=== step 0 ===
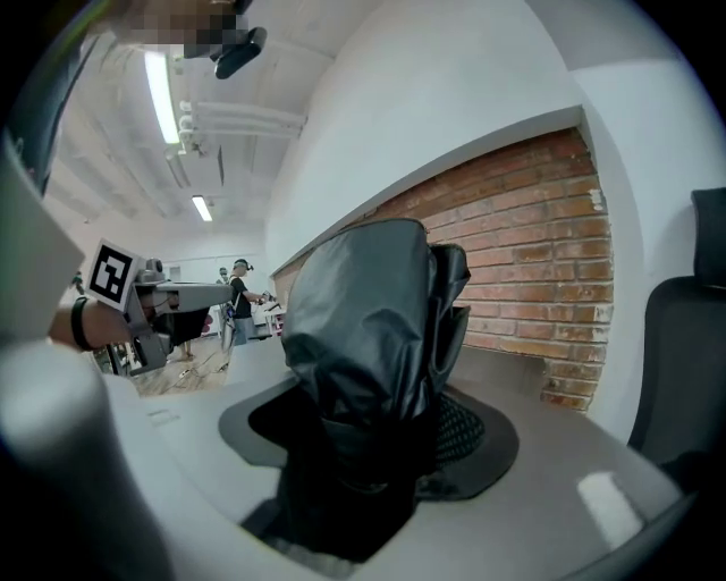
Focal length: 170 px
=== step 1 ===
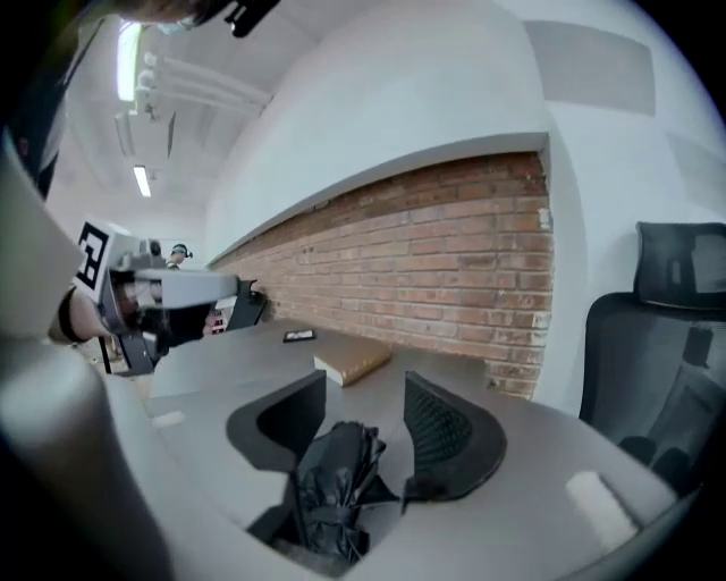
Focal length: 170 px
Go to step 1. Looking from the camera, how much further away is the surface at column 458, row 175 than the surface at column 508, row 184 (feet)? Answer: 0.3 feet
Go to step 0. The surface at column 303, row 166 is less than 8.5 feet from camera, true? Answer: yes
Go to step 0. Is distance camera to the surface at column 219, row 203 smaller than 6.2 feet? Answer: no
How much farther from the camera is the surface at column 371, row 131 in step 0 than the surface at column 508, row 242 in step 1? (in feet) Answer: 0.7 feet
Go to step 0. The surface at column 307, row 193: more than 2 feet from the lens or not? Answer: yes
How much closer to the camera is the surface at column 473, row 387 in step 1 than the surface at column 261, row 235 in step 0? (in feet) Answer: 10.8 feet
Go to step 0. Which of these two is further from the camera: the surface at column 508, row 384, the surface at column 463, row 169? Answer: the surface at column 463, row 169
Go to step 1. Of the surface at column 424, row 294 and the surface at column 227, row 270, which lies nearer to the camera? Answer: the surface at column 424, row 294
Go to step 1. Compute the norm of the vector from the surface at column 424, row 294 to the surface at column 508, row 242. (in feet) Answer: 1.1 feet
